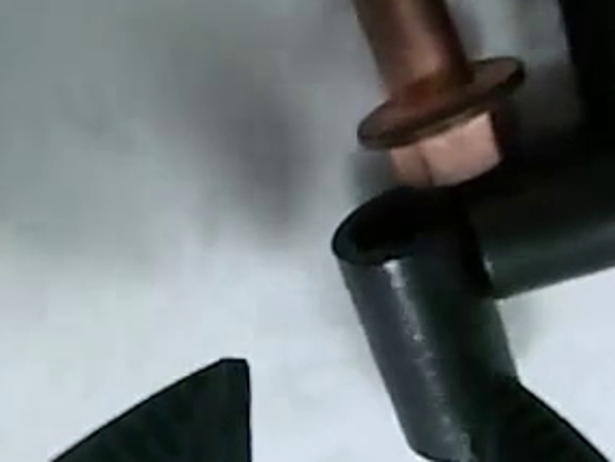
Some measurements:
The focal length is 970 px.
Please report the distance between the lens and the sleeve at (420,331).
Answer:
4.8 in
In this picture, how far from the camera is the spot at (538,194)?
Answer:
4.6 in
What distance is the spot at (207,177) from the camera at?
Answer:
5.1 in
